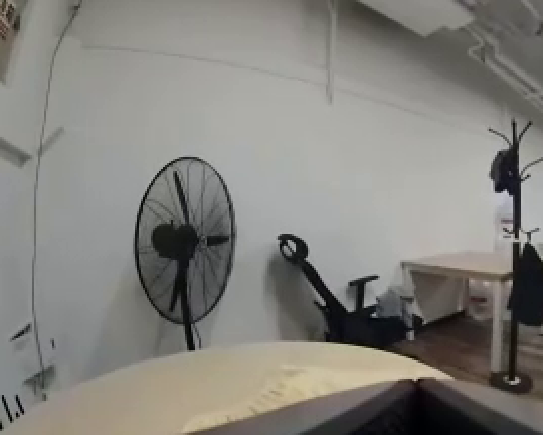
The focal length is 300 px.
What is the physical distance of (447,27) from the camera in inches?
82.67

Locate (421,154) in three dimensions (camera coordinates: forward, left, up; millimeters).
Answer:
(2521, -1323, 614)

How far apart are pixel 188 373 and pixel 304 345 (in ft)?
1.091

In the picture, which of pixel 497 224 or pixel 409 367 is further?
pixel 497 224

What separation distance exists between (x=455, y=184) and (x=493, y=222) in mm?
889

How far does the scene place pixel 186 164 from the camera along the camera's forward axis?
146.4 cm

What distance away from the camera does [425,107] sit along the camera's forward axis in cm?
255.3

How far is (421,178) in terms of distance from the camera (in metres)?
2.512

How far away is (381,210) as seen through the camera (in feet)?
7.684

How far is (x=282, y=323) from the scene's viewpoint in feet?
6.699

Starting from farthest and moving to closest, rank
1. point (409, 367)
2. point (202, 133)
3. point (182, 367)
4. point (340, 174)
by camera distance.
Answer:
point (340, 174) → point (202, 133) → point (182, 367) → point (409, 367)

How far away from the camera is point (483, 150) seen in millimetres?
2883

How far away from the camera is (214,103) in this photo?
6.413 ft

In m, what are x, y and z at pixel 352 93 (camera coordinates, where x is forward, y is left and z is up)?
(2.284, -0.581, 0.993)

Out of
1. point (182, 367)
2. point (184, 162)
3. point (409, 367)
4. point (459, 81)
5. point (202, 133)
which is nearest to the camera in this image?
point (409, 367)

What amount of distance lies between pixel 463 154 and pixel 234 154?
93.12 inches

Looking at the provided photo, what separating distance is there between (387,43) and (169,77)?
5.991 ft

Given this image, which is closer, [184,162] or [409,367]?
[409,367]

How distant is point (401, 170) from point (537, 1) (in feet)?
8.611

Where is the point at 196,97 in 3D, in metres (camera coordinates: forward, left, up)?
(1.916, 0.485, 0.710)

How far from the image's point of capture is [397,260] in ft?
7.823

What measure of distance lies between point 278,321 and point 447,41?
10.781ft

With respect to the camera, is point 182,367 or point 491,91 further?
point 491,91
